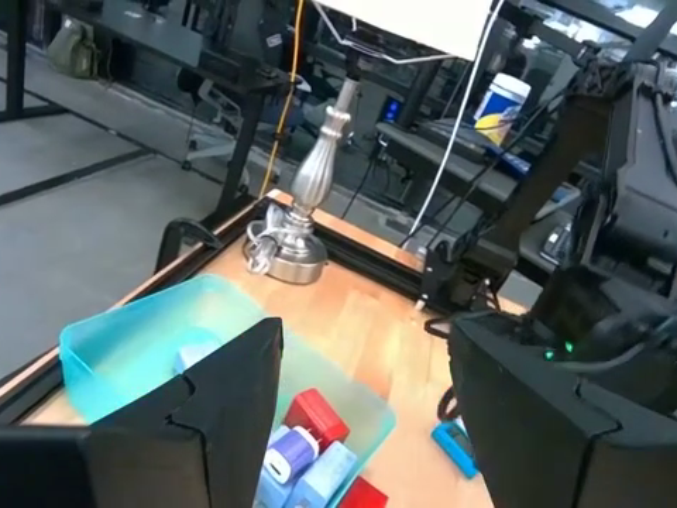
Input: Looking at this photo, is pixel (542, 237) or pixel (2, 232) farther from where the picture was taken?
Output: pixel (2, 232)
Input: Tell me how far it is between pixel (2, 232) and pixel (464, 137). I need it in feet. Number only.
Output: 5.8
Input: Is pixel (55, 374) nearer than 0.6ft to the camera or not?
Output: No.
